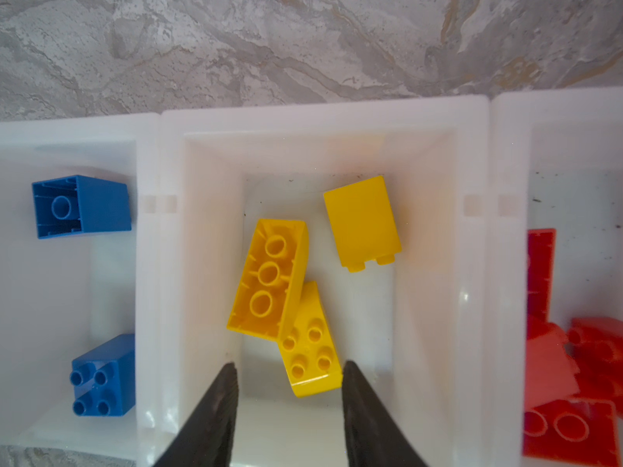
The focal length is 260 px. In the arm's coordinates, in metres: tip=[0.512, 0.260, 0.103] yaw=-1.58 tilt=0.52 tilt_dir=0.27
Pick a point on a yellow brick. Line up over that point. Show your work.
Yellow brick: at (268, 292)
Going straight down, the gripper lands at: (301, 322)
Gap right in the picture ≈ -0.012 m
Gap up in the picture ≈ 0.022 m
Picture right, in the arm's axes = (cos(yaw), sin(yaw)) = (cos(-1.58), sin(-1.58)) = (-0.009, -1.000)
Picture up, in the arm's axes = (-sin(yaw), cos(yaw)) = (1.000, -0.009)
Move = gap right * picture right + gap up * picture up = -0.012 * (-0.009, -1.000) + 0.022 * (1.000, -0.009) = (0.022, 0.012) m
Target = tip + move = (0.512, 0.260) + (0.022, 0.012) = (0.534, 0.272) m
Distance to move = sqrt(0.022^2 + 0.012^2) = 0.025 m
Lined up before moving (within 0.02 m)? 0.025 >= 0.02, so no
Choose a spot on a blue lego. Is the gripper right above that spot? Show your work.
Blue lego: at (79, 205)
Going straight down, the gripper lands at: (301, 322)
Gap right in the picture ≈ -0.126 m
Gap up in the picture ≈ 0.065 m
Picture right, in the arm's axes = (cos(yaw), sin(yaw)) = (cos(-1.58), sin(-1.58)) = (-0.009, -1.000)
Picture up, in the arm's axes = (-sin(yaw), cos(yaw)) = (1.000, -0.009)
Move = gap right * picture right + gap up * picture up = -0.126 * (-0.009, -1.000) + 0.065 * (1.000, -0.009) = (0.066, 0.125) m
Target = tip + move = (0.512, 0.260) + (0.066, 0.125) = (0.578, 0.385) m
Distance to move = sqrt(0.066^2 + 0.125^2) = 0.141 m
Lined up (within 0.02 m)? 0.141 >= 0.02, so no
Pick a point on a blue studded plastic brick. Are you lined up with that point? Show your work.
Blue studded plastic brick: at (102, 376)
Going straight down, the gripper lands at: (301, 322)
Gap right in the picture ≈ -0.116 m
Gap up in the picture ≈ -0.029 m
Picture right, in the arm's axes = (cos(yaw), sin(yaw)) = (cos(-1.58), sin(-1.58)) = (-0.009, -1.000)
Picture up, in the arm's axes = (-sin(yaw), cos(yaw)) = (1.000, -0.009)
Move = gap right * picture right + gap up * picture up = -0.116 * (-0.009, -1.000) + (-0.029) * (1.000, -0.009) = (-0.028, 0.116) m
Target = tip + move = (0.512, 0.260) + (-0.028, 0.116) = (0.484, 0.376) m
Distance to move = sqrt((-0.028)^2 + 0.116^2) = 0.119 m
Lined up (within 0.02 m)? 0.119 >= 0.02, so no
